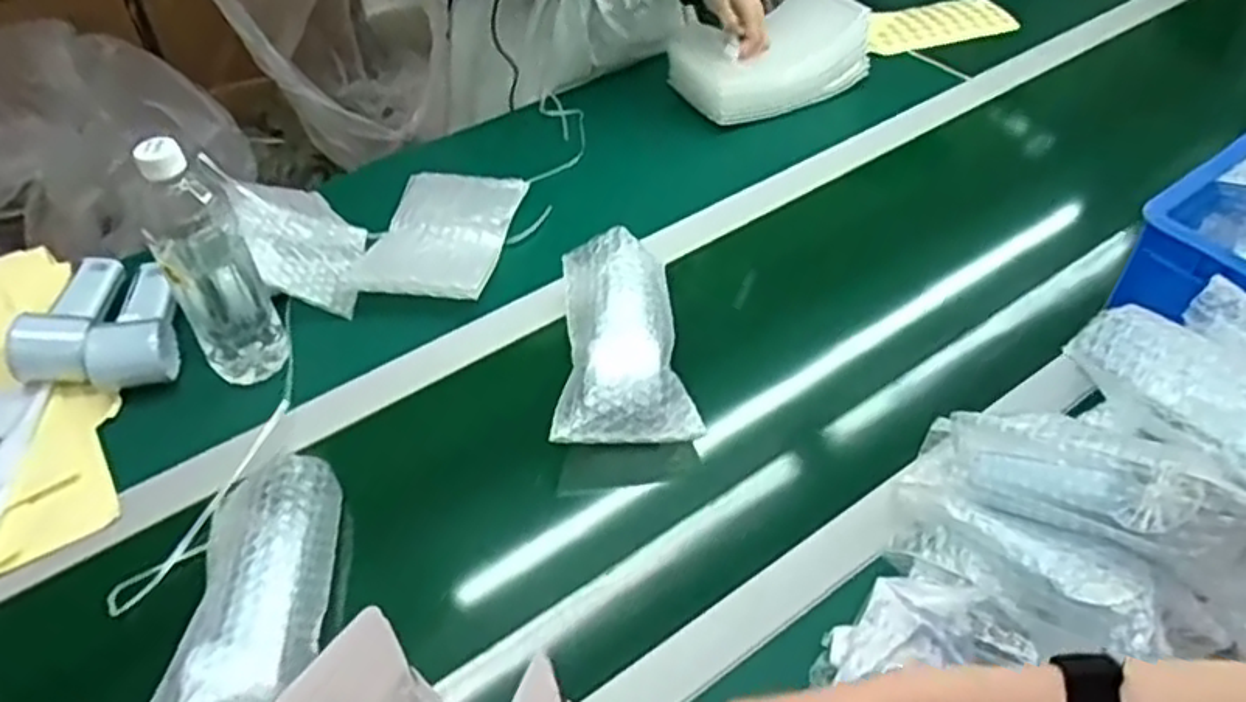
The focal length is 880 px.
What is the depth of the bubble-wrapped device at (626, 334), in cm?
74.0
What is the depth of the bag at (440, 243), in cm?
86.9
